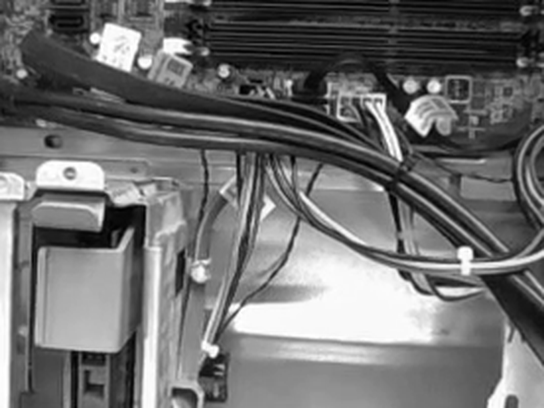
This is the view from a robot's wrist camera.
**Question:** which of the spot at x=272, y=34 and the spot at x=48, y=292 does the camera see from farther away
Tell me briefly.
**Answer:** Looks like the spot at x=272, y=34.

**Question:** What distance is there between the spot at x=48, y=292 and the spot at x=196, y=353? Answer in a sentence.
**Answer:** I get 9.1 centimetres.

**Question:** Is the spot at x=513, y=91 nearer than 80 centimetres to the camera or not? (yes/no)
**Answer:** Yes.

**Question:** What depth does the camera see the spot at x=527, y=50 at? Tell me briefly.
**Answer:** About 31.8 centimetres.

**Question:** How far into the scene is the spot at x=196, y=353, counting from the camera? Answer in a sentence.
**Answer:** I'd estimate 27.2 centimetres.

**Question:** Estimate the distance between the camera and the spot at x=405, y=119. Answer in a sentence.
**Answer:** I'd estimate 31.4 centimetres.

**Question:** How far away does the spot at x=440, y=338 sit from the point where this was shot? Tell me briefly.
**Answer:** Approximately 35.2 centimetres.

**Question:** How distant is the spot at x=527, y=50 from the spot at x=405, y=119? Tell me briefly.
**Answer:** Around 5.6 centimetres.

